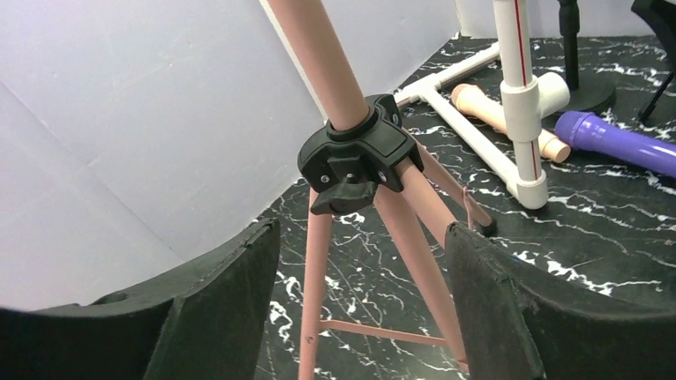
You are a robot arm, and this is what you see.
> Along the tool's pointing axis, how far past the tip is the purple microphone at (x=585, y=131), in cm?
26.8 centimetres
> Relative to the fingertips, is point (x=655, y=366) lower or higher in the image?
lower
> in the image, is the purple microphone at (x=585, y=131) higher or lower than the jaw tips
higher
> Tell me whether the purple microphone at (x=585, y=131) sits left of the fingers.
nope
